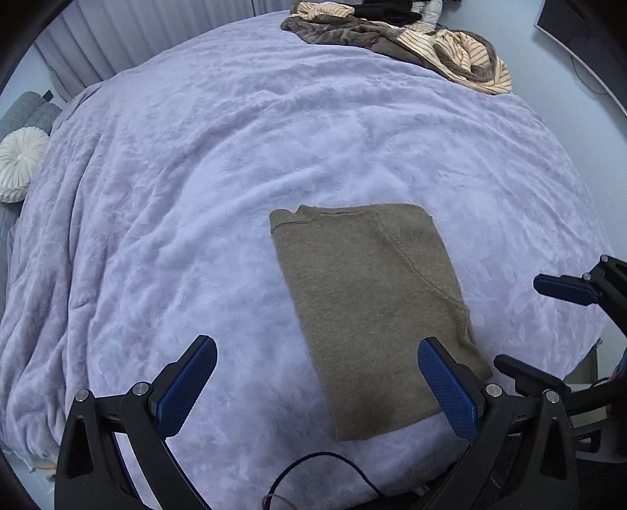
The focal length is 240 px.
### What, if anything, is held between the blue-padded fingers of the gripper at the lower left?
Nothing

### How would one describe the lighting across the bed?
Soft and fairly even

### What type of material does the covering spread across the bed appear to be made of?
Soft, plush fabric

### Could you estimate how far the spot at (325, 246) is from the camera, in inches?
11.6 inches

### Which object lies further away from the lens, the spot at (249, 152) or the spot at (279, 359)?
the spot at (249, 152)

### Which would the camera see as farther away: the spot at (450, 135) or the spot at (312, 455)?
the spot at (450, 135)

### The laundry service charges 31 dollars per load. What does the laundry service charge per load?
31 dollars

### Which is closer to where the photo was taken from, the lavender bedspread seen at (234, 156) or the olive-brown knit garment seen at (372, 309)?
the olive-brown knit garment

